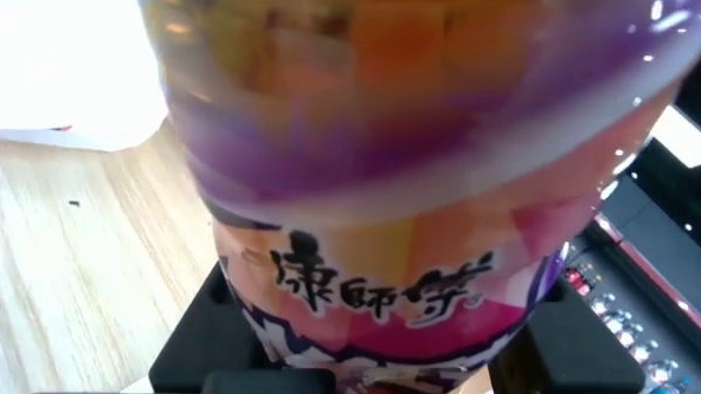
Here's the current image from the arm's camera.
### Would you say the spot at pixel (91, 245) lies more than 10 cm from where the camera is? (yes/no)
Yes

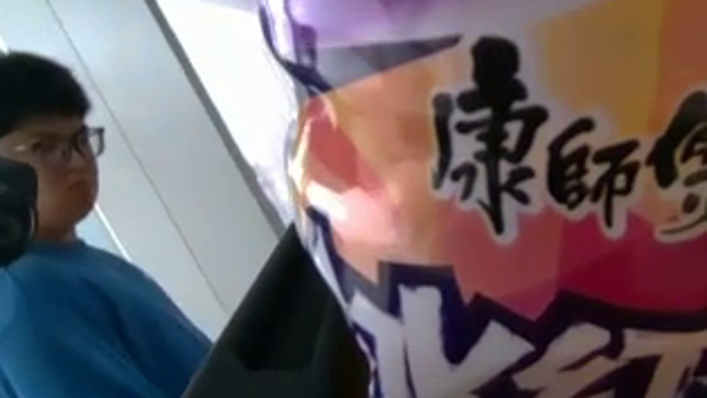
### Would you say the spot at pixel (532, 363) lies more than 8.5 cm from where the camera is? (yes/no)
No

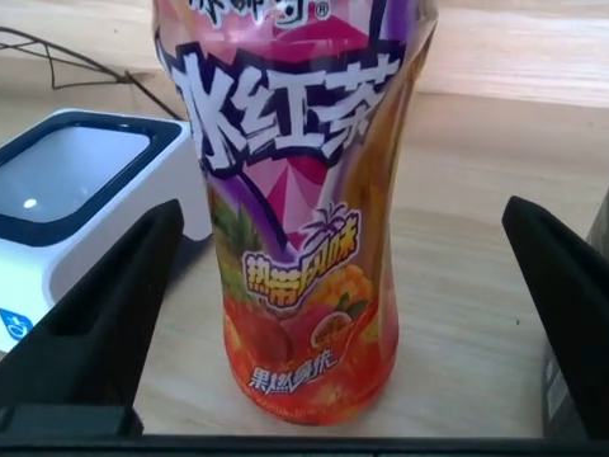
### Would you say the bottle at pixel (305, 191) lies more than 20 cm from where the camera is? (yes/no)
No

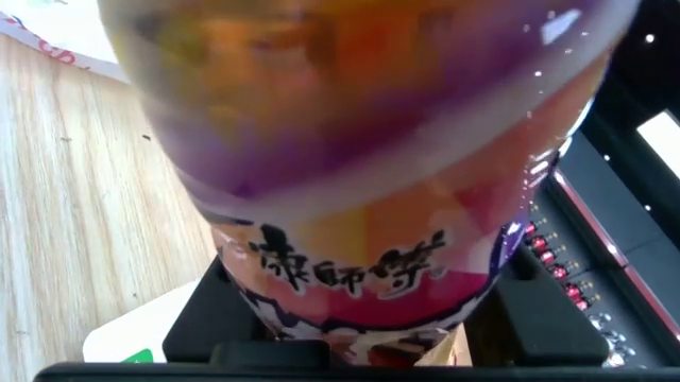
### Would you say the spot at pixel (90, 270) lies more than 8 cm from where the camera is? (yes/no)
Yes

